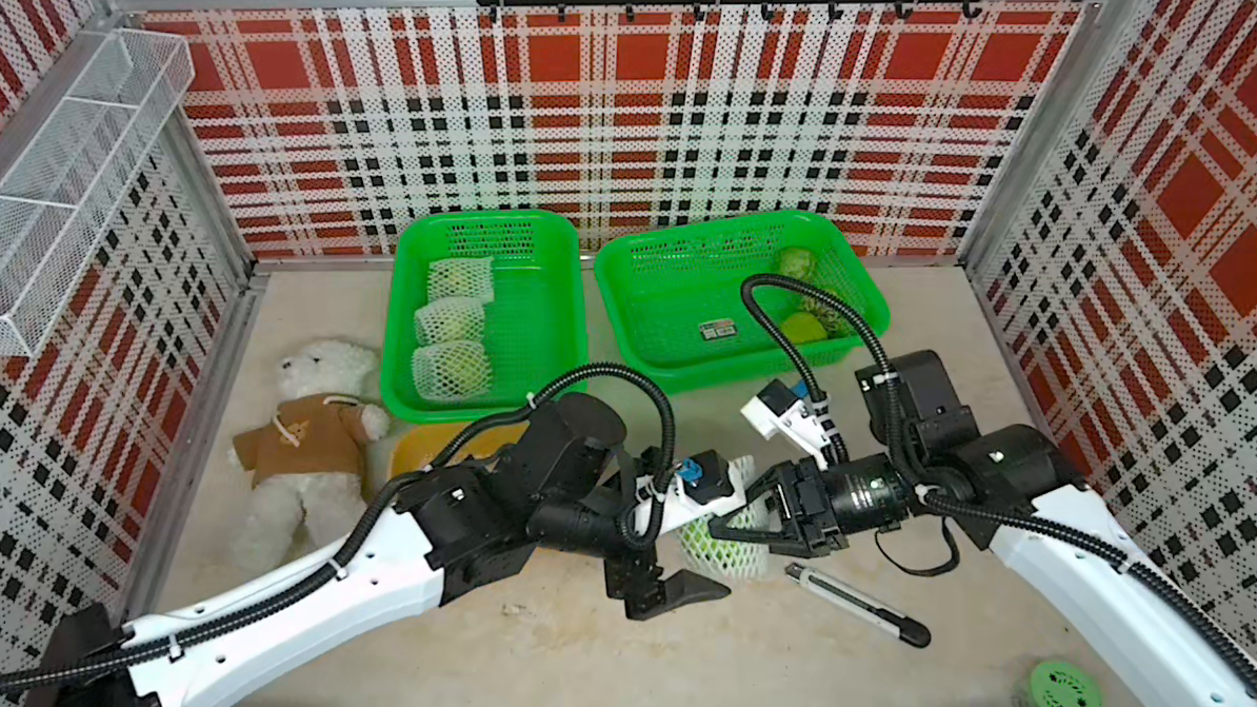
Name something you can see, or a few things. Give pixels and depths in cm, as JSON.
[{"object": "black pen tool", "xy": [905, 627], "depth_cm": 85.9}]
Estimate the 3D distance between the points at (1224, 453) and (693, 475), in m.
0.62
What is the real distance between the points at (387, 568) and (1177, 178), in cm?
92.1
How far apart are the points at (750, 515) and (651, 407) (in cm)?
15.7
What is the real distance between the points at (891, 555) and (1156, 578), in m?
0.18
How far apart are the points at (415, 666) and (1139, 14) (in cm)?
112.6
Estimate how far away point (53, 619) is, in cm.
83.2
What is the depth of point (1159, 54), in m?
0.88
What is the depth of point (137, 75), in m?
0.93
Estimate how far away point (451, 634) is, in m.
0.87
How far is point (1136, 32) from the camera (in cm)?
91.8
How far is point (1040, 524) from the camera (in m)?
0.49
